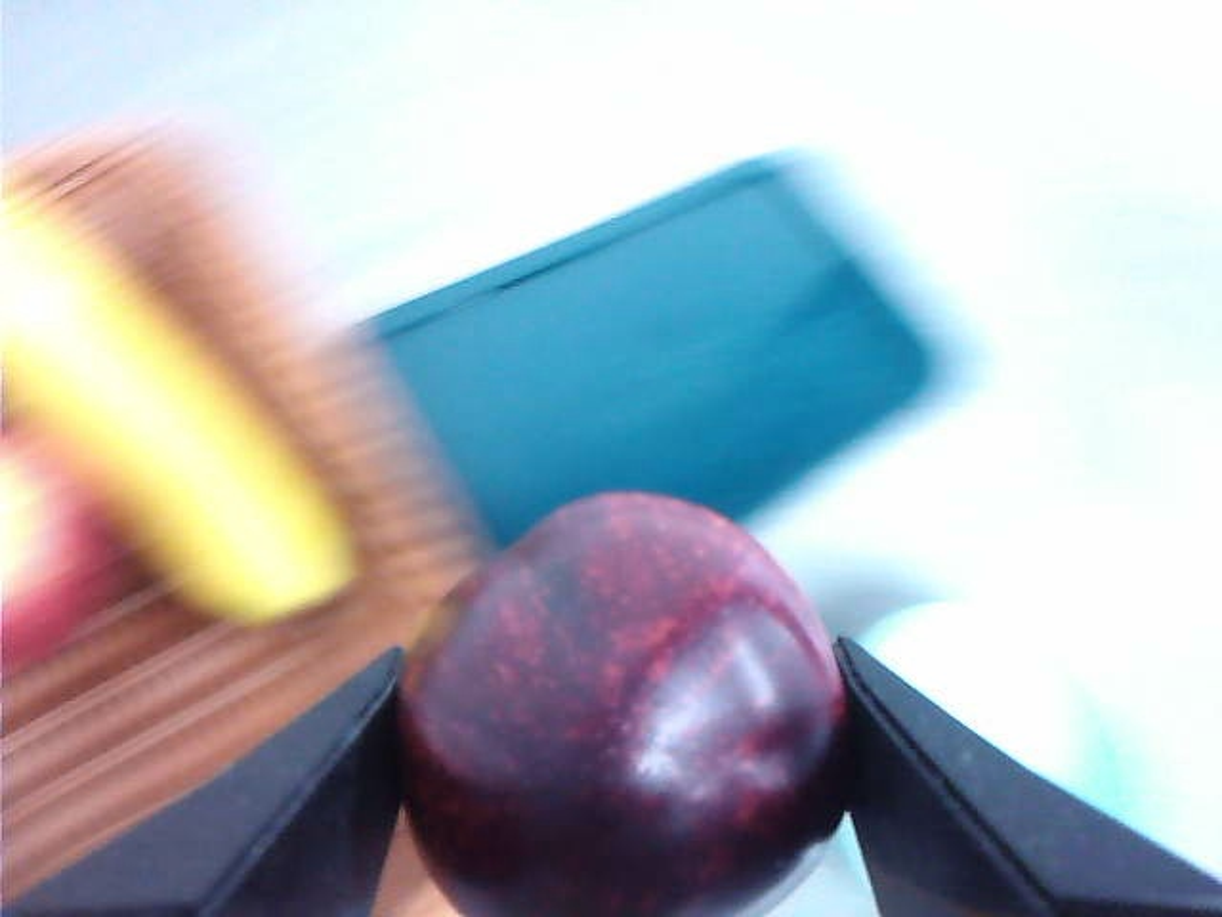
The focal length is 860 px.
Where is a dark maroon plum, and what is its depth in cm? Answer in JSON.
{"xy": [621, 707], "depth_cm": 9.1}
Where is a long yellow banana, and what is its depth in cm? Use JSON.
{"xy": [231, 516], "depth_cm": 28.0}
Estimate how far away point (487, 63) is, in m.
0.457
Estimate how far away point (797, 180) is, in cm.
47.4
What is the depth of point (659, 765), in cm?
8.9
